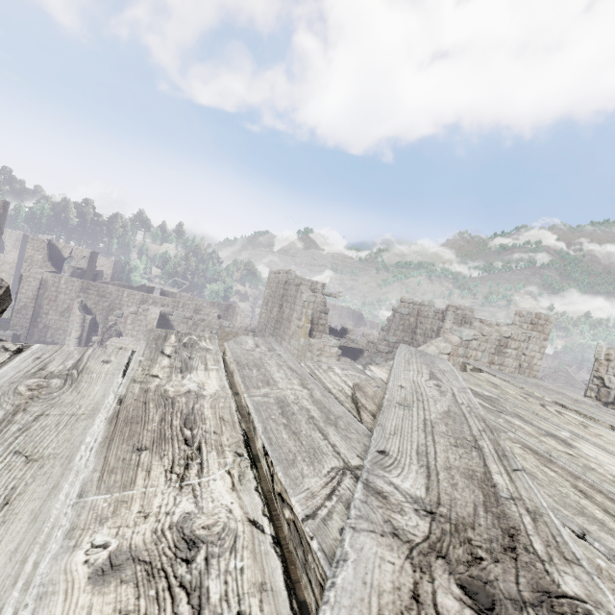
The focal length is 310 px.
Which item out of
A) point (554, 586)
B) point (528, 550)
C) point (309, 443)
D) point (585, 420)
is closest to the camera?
point (554, 586)

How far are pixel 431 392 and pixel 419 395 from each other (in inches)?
7.0

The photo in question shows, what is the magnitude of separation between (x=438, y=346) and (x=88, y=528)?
15.1 meters

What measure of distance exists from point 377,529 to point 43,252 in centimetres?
4980

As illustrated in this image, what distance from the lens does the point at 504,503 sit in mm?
920

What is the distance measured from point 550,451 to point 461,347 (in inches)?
552

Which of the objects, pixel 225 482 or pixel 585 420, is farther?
pixel 585 420

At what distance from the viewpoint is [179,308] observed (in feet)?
104

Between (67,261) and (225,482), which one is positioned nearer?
(225,482)

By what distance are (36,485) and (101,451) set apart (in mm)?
198

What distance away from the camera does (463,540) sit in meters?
0.73

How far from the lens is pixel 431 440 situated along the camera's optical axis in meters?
1.26

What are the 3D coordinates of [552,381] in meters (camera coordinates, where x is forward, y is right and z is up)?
(57.91, 46.05, -13.84)

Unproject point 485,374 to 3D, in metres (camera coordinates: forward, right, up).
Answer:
(3.48, 2.02, -0.76)

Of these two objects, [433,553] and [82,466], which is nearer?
[433,553]

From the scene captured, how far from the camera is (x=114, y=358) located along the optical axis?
1953mm

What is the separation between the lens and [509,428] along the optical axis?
6.96 feet

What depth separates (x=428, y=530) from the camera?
74 cm

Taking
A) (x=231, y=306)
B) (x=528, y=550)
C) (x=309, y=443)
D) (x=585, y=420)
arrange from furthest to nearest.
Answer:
(x=231, y=306)
(x=585, y=420)
(x=309, y=443)
(x=528, y=550)

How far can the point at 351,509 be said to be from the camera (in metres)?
0.76

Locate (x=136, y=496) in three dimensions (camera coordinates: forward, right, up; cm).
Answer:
(96, -53, -59)

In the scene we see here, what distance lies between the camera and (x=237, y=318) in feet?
131

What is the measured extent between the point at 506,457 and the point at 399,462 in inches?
21.3
